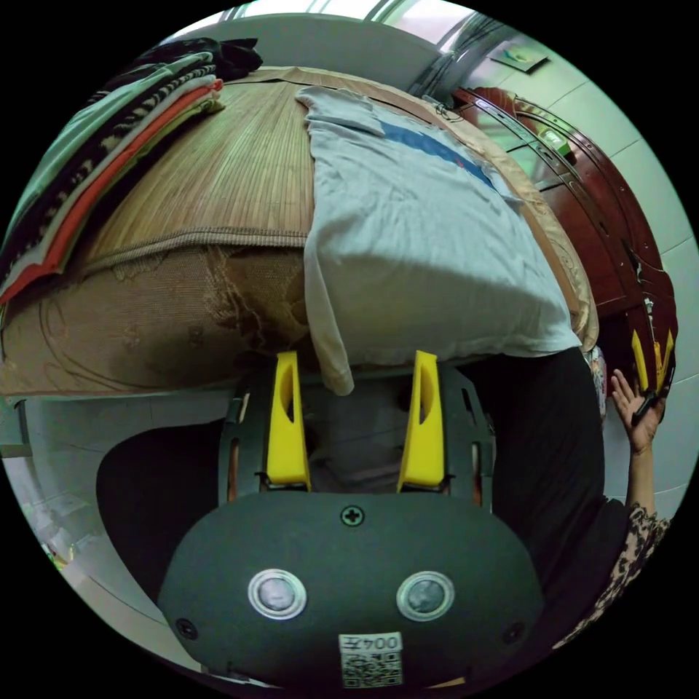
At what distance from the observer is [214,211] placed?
0.127 metres

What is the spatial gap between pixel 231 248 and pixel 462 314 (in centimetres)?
27.7

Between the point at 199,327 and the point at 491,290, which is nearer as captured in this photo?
the point at 199,327

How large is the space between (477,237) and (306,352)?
31.1cm

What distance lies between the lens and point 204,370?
0.207m

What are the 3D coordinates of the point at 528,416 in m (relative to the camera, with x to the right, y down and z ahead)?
(0.399, 0.139, 0.351)

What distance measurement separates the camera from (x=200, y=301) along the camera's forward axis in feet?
0.470

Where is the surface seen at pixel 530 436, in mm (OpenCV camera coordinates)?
(386, 177, 325)

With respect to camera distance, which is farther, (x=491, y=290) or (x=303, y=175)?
(x=491, y=290)

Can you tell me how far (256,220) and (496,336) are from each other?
395 millimetres

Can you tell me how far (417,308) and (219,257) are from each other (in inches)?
8.03

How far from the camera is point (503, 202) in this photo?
413 mm

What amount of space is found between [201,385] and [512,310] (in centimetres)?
49.8

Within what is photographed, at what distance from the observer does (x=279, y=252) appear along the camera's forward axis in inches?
5.90

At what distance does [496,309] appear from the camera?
272mm

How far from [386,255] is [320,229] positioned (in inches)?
2.58

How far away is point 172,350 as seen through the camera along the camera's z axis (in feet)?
0.530

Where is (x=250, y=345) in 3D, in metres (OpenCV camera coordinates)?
(-0.111, -0.010, 0.204)

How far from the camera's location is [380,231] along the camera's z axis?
0.589 feet

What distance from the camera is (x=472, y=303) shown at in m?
0.249

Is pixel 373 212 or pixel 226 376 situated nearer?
pixel 373 212

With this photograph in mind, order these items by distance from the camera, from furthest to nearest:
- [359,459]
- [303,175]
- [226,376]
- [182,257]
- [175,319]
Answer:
[359,459]
[226,376]
[303,175]
[175,319]
[182,257]

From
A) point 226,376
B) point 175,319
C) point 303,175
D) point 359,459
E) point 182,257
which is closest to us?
point 182,257
